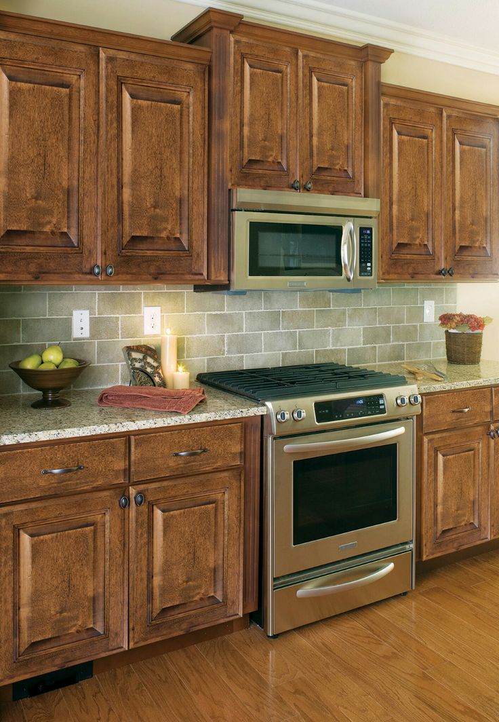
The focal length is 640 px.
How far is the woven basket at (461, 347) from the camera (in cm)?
353.9
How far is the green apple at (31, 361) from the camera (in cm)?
237.5
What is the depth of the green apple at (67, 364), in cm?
244.1
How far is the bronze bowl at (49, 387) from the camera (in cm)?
235.4
